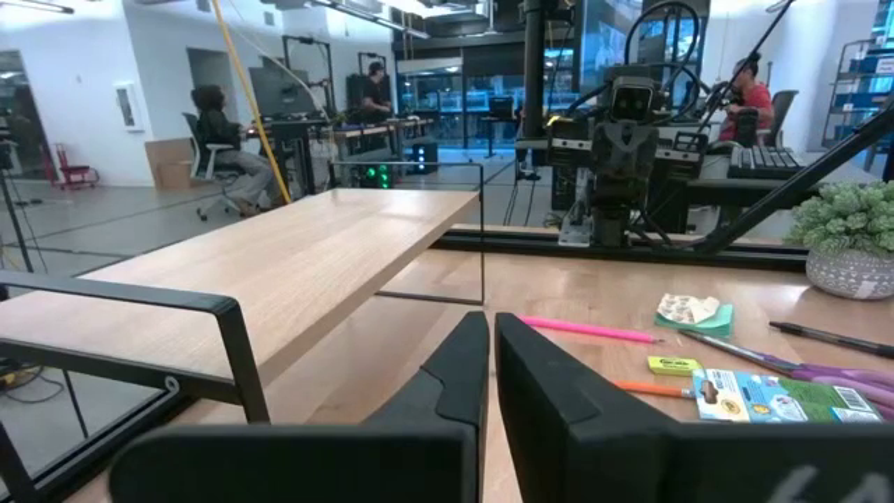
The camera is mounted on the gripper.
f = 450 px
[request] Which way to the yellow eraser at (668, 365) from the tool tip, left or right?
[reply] right
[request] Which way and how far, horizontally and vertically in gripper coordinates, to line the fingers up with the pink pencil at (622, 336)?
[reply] right 17.4 cm and down 19.3 cm
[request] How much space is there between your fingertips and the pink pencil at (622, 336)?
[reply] roughly 42.3 cm
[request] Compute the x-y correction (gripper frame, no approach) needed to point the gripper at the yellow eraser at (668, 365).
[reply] right 19.5 cm and down 18.7 cm
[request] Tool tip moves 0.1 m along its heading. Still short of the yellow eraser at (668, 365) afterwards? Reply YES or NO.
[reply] YES
